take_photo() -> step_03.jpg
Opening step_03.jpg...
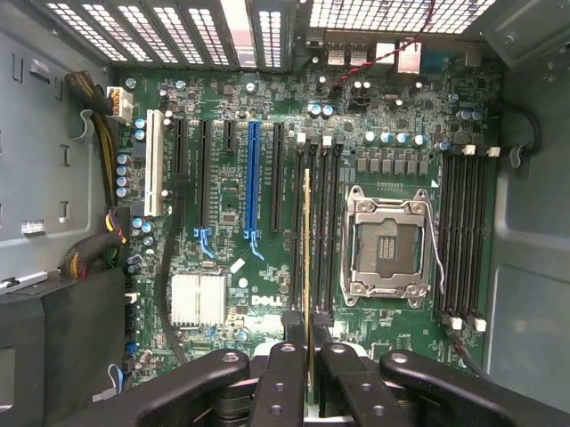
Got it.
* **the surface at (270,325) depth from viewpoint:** 30.2 centimeters
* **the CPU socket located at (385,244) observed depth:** 29.6 centimeters
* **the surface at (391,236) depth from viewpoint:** 29.6 centimeters
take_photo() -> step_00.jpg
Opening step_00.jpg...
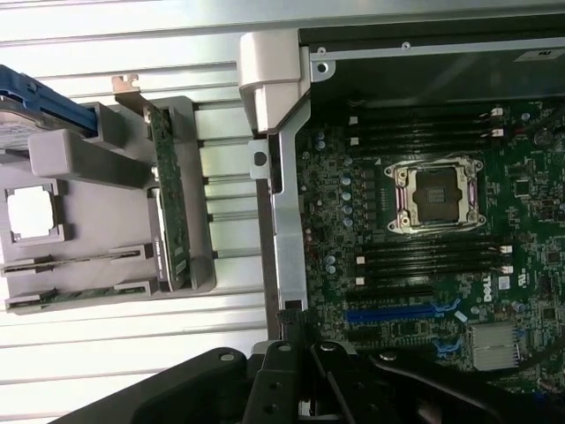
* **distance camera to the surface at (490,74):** 27.7 centimeters
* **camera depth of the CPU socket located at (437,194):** 35.0 centimeters
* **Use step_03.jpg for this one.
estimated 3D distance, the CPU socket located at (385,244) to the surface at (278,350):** 20.7 centimeters
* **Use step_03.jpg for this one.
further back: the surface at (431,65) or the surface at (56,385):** the surface at (431,65)
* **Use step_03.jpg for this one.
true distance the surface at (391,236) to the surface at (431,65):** 14.7 centimeters
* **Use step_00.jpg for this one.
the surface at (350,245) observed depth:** 35.3 centimeters
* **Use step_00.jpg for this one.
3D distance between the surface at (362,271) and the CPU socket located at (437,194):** 11.0 centimeters
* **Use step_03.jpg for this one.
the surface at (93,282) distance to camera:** 23.1 centimeters
